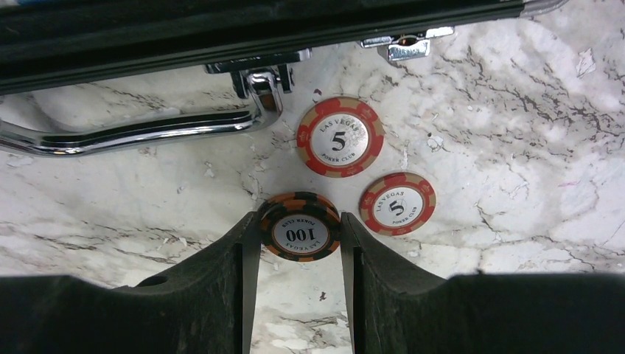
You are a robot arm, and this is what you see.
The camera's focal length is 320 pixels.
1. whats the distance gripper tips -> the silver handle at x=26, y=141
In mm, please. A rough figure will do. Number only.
116
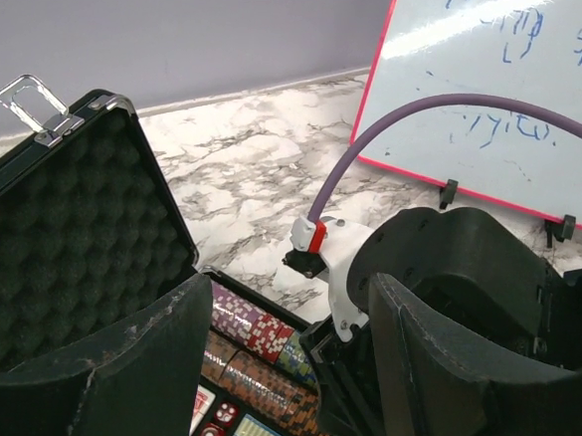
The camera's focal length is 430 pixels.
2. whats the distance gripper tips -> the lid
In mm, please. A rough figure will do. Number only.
228
